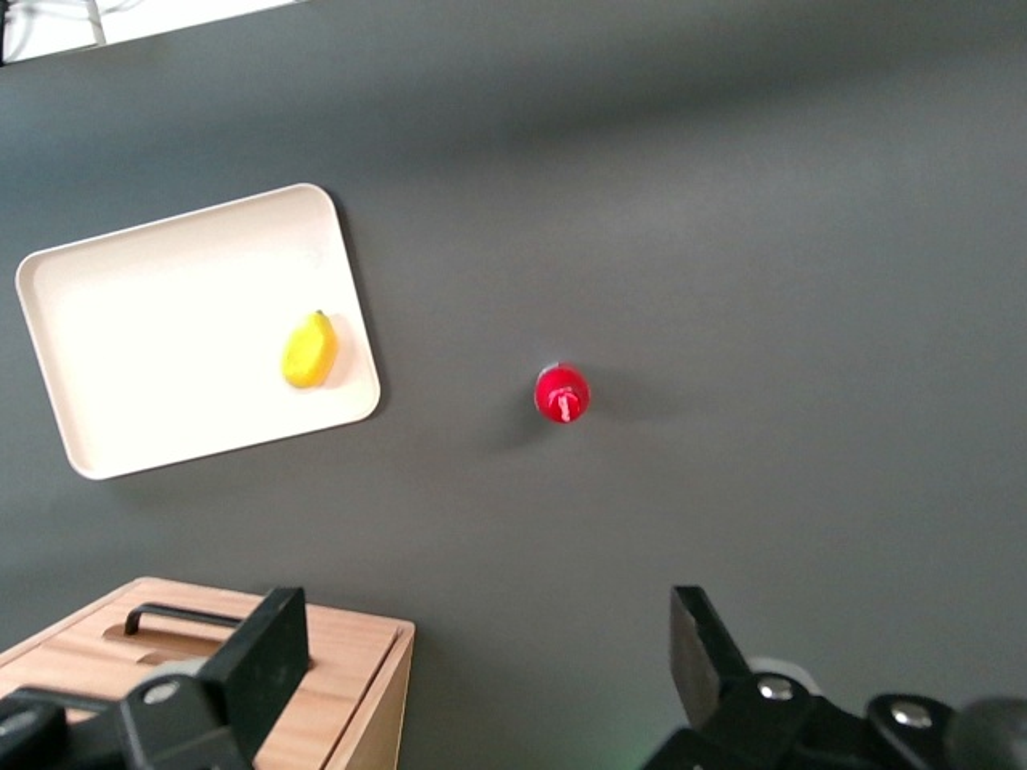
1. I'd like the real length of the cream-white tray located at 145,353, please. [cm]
37.6
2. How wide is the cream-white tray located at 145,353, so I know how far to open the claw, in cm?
26.8
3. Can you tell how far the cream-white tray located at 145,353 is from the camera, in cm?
69.5
